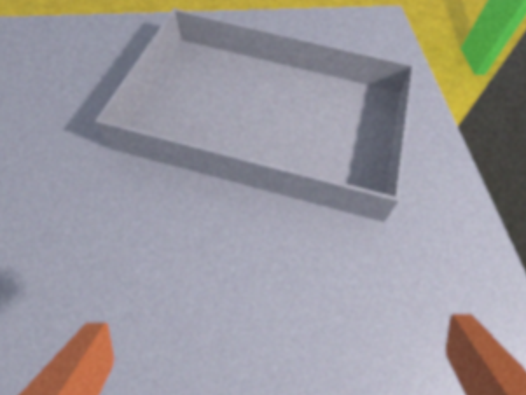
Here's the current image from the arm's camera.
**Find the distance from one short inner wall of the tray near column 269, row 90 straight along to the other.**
307 millimetres

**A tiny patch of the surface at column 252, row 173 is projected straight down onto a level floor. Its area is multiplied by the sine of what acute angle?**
0°

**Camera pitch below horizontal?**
63°

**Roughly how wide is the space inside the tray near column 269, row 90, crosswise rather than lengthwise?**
187 millimetres

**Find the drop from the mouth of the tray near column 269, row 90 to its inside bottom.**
47 millimetres

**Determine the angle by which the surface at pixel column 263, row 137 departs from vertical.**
90°

